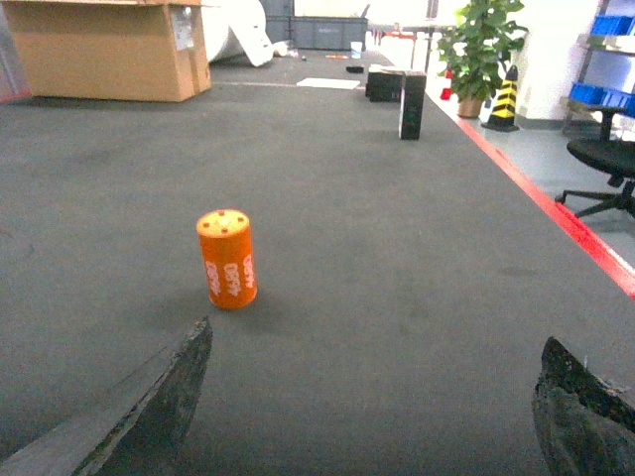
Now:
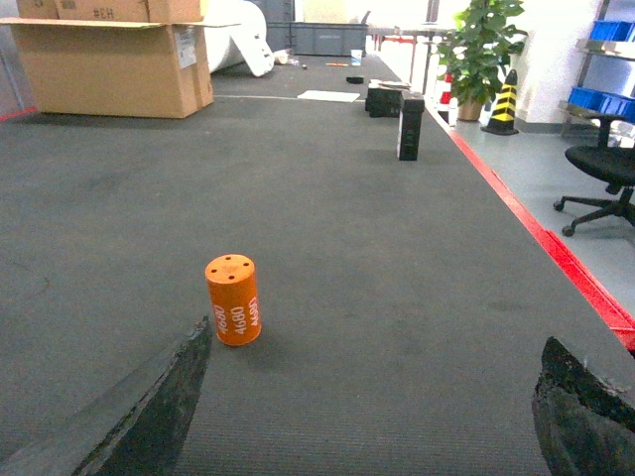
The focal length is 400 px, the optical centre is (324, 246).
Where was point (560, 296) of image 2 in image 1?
[571, 263]
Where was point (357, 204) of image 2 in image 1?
[358, 179]
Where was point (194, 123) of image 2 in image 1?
[191, 106]
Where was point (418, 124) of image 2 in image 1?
[420, 104]
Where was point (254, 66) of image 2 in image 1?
[253, 57]
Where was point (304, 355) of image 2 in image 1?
[302, 317]
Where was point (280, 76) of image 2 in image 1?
[279, 67]
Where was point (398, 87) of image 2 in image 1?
[399, 72]
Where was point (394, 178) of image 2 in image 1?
[396, 156]
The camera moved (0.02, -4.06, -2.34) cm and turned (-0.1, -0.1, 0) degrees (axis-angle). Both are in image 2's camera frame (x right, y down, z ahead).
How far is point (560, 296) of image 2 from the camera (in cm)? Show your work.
In image 1: (571, 263)
Lens distortion: small
Without the rotation = (571, 263) rotated by (0.1, 0.1, 0) degrees = (572, 262)
Disparity in y = 262 − 296 = -34 px
Pixels from centre = 262 − 246 = 16 px
Depth = (focal length × move down − pixels from centre × move ahead) / disparity = (400 × (-4.06) − 16 × (-2.34)) / (-34) = (-1624 − (-37.44)) / (-34) = -1586.56 / (-34) = 46.7 cm
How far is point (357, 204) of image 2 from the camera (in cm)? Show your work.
In image 1: (358, 179)
Lens distortion: small
Without the rotation = (358, 179) rotated by (0.1, 0.1, 0) degrees = (359, 178)
Disparity in y = 178 − 204 = -26 px
Pixels from centre = 178 − 246 = -68 px
Depth = (focal length × move down − pixels from centre × move ahead) / disparity = (400 × (-4.06) − (-68) × (-2.34)) / (-26) = (-1624 − 159.12) / (-26) = -1783.12 / (-26) = 68.6 cm
